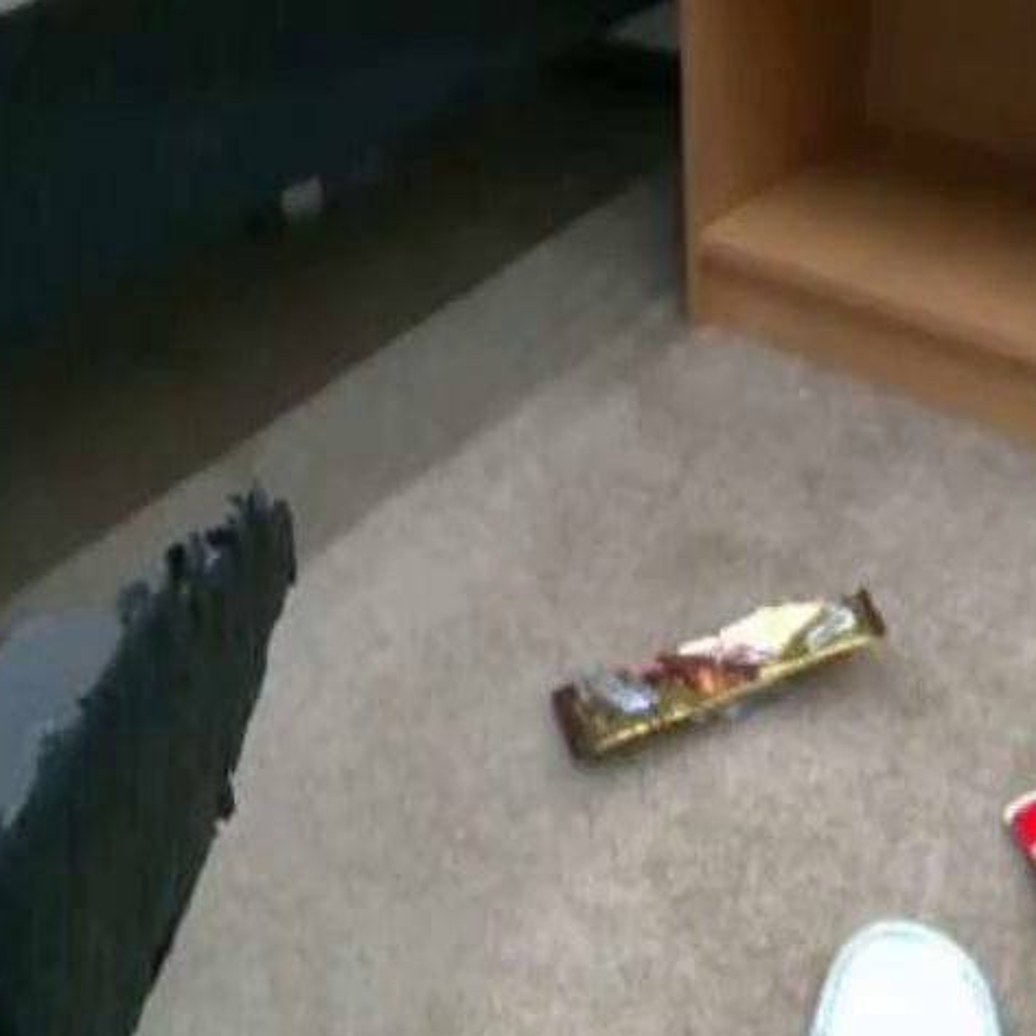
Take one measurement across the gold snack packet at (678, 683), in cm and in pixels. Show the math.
True size ≈ 19.6 cm
Opposite edges: (562, 727), (876, 611)
Size in pixels = √((876 - 562)² + (727 - 611)²) = 335 px
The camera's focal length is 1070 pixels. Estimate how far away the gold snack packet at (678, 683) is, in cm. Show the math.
Distance = focal length × true size / size in pixels = 1070 × 19.6 / 335 = 62.6 cm
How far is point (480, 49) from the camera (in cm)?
84.1
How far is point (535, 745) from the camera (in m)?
0.647
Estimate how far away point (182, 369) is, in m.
1.009
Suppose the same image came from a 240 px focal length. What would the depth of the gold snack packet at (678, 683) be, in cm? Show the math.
Distance = focal length × true size / size in pixels = 240 × 19.6 / 335 = 14.0 cm
